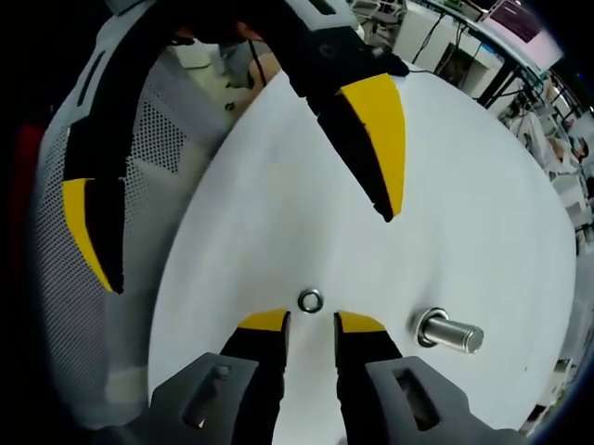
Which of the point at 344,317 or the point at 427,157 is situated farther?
the point at 427,157

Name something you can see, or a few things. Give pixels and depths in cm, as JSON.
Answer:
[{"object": "washer", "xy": [310, 299], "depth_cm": 14.2}]

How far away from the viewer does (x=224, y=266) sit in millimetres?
148

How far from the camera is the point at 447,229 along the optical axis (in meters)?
0.154

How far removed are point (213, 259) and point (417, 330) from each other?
174 millimetres

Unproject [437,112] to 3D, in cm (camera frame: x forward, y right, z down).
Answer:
(19.4, 18.8, -16.1)

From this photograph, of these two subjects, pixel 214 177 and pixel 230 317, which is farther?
pixel 214 177

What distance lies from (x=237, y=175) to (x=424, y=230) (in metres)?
0.177

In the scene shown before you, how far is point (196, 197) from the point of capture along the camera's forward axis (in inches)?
6.38

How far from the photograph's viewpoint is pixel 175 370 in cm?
12.2

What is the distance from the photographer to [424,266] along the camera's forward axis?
0.147 meters

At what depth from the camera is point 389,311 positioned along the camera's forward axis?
13.9 cm

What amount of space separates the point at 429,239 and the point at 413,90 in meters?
0.224

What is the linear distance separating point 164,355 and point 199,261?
110mm

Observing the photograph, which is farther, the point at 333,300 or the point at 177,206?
the point at 177,206

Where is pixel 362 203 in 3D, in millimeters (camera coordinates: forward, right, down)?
(160, 49, -20)

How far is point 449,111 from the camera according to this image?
197 millimetres

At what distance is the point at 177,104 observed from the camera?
12.8cm
